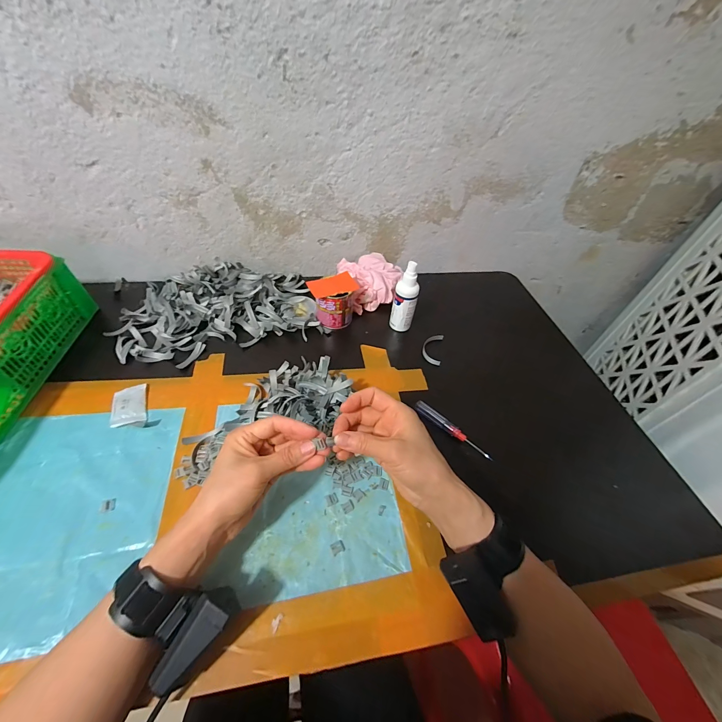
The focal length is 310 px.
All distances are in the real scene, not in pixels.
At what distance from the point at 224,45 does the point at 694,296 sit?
2.874 feet

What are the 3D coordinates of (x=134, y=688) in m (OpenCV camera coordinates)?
(-0.175, 0.252, 0.239)

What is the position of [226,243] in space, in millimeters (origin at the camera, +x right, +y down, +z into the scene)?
(-253, -221, 584)

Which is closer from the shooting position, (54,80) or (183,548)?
(183,548)

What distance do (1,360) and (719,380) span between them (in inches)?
39.84

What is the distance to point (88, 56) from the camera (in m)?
0.387

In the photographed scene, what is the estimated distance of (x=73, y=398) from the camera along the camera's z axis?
0.431 metres

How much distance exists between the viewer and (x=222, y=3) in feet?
1.218

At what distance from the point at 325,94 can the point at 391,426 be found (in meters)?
0.479

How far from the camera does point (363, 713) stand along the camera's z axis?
436 mm

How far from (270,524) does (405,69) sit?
62.8 centimetres

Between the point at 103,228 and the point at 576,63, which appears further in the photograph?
the point at 103,228

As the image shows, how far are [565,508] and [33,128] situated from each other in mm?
1047

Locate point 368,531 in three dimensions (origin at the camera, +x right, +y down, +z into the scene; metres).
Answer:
(0.008, 0.192, 0.349)

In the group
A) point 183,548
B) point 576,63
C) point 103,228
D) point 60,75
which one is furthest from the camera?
point 103,228

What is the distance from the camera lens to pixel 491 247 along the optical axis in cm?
68.5

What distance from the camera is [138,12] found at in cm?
36.8

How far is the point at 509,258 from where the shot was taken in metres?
0.717

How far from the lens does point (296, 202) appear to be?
55.0cm

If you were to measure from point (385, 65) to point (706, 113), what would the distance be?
59.1 centimetres

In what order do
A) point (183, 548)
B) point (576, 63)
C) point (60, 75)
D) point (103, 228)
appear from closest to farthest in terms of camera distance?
point (183, 548) → point (60, 75) → point (576, 63) → point (103, 228)

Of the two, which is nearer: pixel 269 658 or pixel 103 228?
pixel 269 658

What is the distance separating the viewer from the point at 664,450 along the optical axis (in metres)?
0.547
